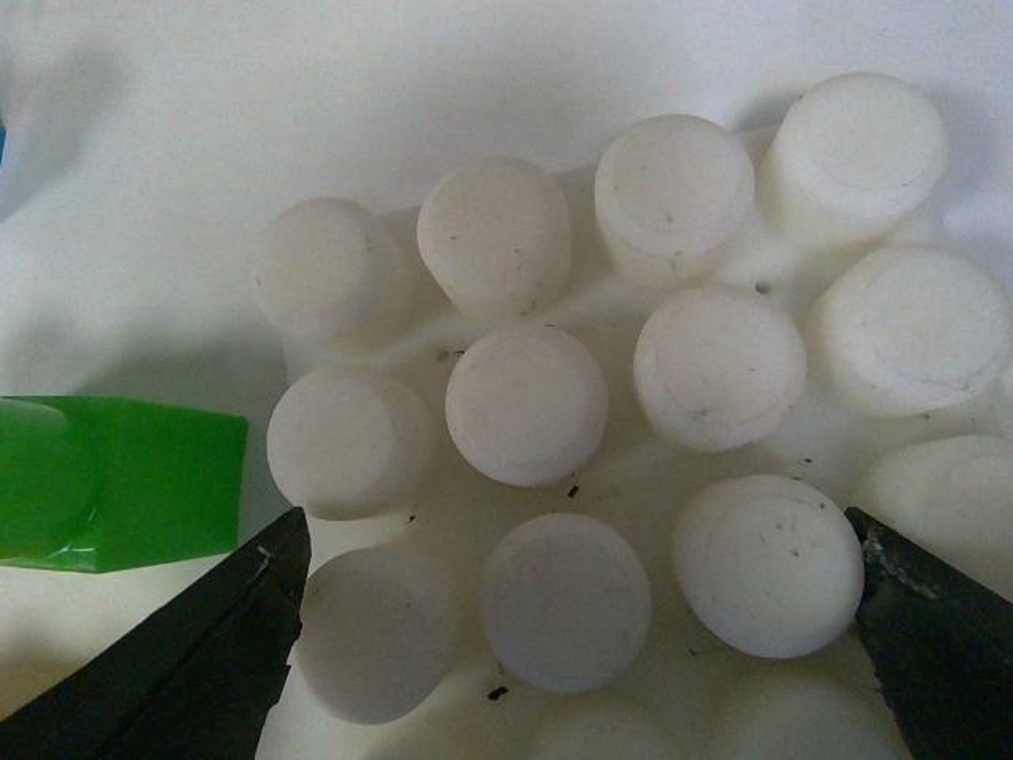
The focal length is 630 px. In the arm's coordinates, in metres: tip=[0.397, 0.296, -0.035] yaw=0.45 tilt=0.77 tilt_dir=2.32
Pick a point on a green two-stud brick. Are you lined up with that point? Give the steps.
Green two-stud brick: pixel (128, 483)
Where the gripper would land if it went straight down: (556, 529)
Error right in the image ≈ -0.074 m
Error up in the image ≈ 0.006 m
Image right, in the arm's axes = (cos(yaw), sin(yaw)) = (cos(0.45), sin(0.45)) = (0.900, 0.435)
Image up, in the arm's axes = (-sin(yaw), cos(yaw)) = (-0.435, 0.900)
Move = error right * image right + error up * image up = -0.074 * (0.900, 0.435) + 0.006 * (-0.435, 0.900) = (-0.069, -0.027) m
Goal = tip + move = (0.397, 0.296) + (-0.069, -0.027) = (0.328, 0.269) m
Length of the move = sqrt((-0.069)^2 + (-0.027)^2) = 0.074 m
Lined up (within 0.02 m)? 0.074 >= 0.02, so no
